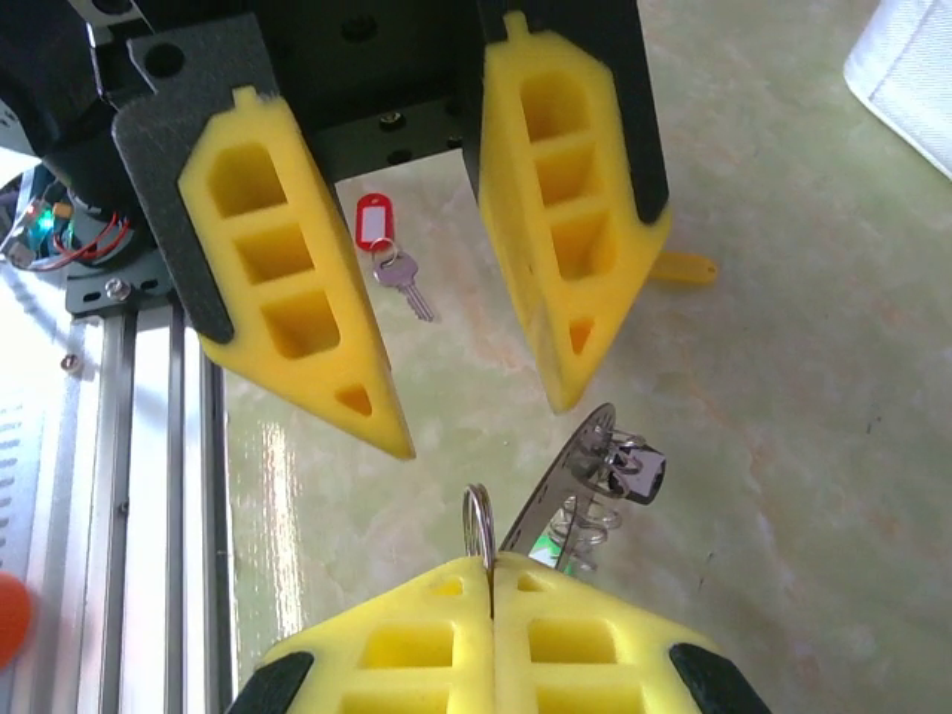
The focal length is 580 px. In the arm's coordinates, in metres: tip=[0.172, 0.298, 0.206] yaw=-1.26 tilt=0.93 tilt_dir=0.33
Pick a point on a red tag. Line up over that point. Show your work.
Red tag: pixel (375, 208)
Where the gripper would land: (505, 640)
Gap right in the image ≈ -0.075 m
Gap up in the image ≈ 0.251 m
Image right, in the arm's axes = (cos(yaw), sin(yaw)) = (cos(-1.26), sin(-1.26)) = (0.306, -0.952)
Image up, in the arm's axes = (-sin(yaw), cos(yaw)) = (0.952, 0.306)
Move = gap right * image right + gap up * image up = -0.075 * (0.306, -0.952) + 0.251 * (0.952, 0.306) = (0.216, 0.148) m
New position = tip + move = (0.172, 0.298) + (0.216, 0.148) = (0.388, 0.446) m
Length of the move = sqrt(0.216^2 + 0.148^2) = 0.262 m
Already lined up (within 0.02 m)? 0.262 >= 0.02, so no
